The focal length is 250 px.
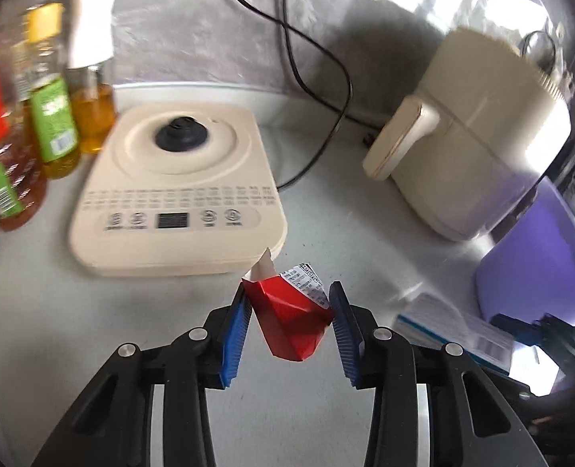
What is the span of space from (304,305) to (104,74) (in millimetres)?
281

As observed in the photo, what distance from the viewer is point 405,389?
0.051m

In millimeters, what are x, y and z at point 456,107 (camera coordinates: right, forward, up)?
(189, 199, 139)

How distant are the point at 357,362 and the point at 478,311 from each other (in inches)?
10.78

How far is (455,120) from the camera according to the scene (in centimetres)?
20.4

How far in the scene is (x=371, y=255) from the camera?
23.1 cm

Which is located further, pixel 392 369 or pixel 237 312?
pixel 237 312

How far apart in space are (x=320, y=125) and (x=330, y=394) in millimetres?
335

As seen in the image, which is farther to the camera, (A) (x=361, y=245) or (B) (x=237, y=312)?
(A) (x=361, y=245)

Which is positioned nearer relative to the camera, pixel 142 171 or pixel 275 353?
pixel 275 353

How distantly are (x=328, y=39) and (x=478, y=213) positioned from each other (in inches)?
11.46

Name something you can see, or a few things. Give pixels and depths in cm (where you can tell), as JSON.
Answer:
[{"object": "black cable", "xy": [349, 91]}, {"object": "red carton", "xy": [291, 322], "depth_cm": 10.0}, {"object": "purple bin", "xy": [537, 267]}, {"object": "box", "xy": [452, 330]}, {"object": "beige induction cooker", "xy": [177, 195], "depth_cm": 17.6}]

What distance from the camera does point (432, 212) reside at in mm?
266

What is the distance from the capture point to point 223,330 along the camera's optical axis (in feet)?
0.265

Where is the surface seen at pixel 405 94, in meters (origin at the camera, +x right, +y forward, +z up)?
(0.199, 0.331, 0.233)

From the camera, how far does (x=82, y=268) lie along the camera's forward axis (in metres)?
0.141

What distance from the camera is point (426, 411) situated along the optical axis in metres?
0.143

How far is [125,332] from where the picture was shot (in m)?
0.129
